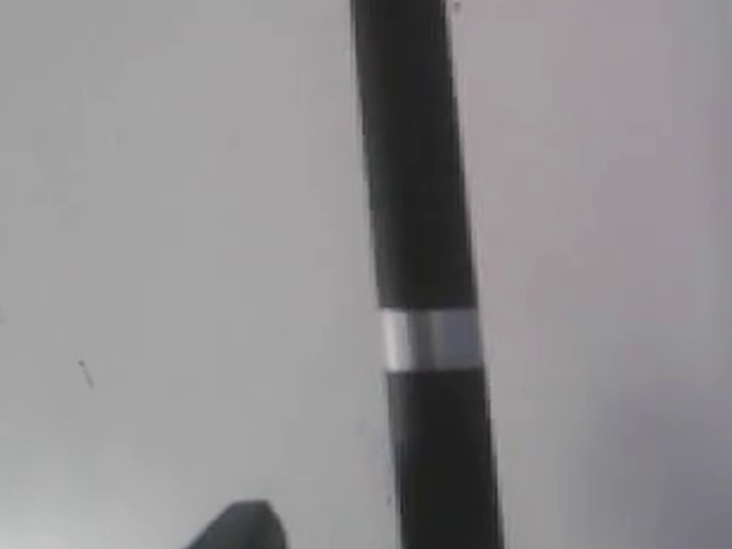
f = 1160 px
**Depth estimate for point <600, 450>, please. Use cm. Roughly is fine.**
14 centimetres

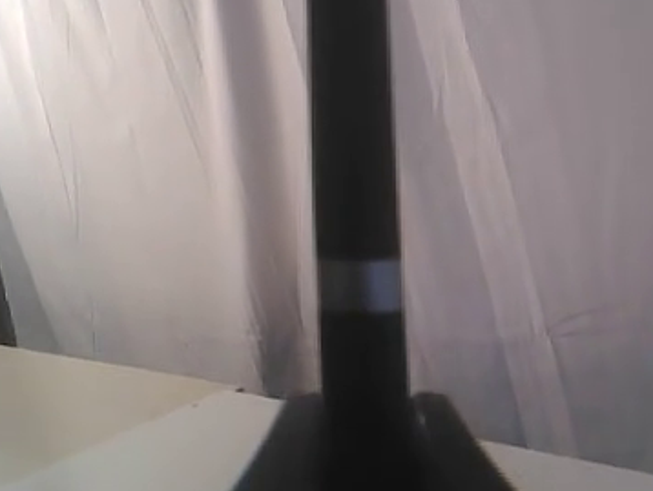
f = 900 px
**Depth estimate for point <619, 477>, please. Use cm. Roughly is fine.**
60 centimetres

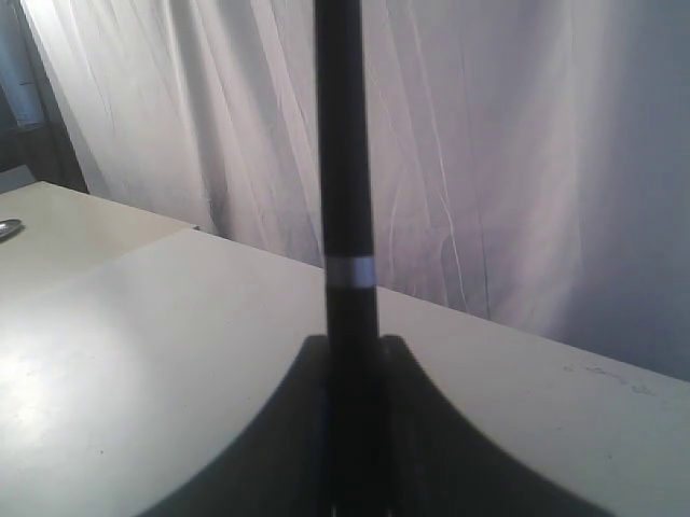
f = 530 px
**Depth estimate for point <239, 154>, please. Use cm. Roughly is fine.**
122 centimetres

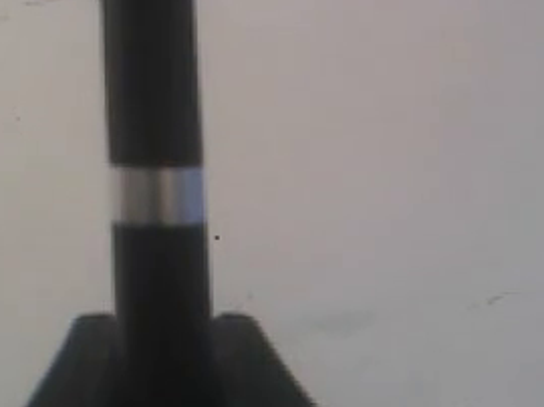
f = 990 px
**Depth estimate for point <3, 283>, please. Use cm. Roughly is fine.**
41 centimetres

